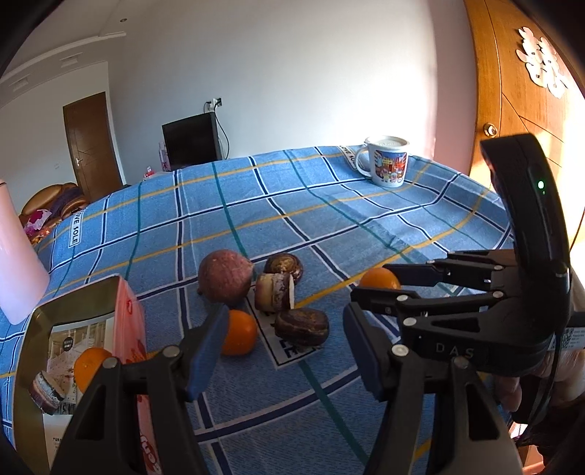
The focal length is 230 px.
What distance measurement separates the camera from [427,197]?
1.221 ft

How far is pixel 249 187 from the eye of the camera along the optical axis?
39.4 centimetres

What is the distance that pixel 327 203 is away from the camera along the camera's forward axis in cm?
35.3

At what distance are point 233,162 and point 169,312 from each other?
0.33 meters

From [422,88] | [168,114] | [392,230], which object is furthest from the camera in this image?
[168,114]

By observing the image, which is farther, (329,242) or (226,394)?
(329,242)

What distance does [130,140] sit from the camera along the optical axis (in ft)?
8.22

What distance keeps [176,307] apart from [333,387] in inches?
6.15

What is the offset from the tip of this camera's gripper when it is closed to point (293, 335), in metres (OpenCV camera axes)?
(0.005, 0.023, 0.012)

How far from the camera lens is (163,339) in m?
0.16

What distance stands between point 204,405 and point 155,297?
0.433ft

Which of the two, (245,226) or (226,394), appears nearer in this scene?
(226,394)

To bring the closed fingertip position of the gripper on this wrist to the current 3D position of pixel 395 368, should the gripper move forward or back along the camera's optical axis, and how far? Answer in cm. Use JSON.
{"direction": "back", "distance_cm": 6.4}

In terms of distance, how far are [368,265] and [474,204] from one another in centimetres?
29.0

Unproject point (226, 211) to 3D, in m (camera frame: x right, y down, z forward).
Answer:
(-0.098, -0.063, 0.353)

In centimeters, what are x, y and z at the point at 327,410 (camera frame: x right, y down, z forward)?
(2.7, 10.2, 11.5)

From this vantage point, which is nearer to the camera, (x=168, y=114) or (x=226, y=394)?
(x=226, y=394)

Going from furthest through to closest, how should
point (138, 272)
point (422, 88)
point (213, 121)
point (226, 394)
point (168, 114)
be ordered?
point (168, 114), point (213, 121), point (422, 88), point (138, 272), point (226, 394)

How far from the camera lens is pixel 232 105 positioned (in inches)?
53.36

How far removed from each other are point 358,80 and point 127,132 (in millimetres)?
3410

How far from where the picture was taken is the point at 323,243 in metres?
0.27

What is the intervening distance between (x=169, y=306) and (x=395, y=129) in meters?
1.21

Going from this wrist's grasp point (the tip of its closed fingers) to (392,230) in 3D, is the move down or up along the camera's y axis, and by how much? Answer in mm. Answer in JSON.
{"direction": "up", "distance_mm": 61}

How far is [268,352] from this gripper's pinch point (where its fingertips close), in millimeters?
51

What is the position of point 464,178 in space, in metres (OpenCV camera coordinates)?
(0.369, -0.148, 0.335)

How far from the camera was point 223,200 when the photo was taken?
14.53 inches

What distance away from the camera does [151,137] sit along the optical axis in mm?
2146
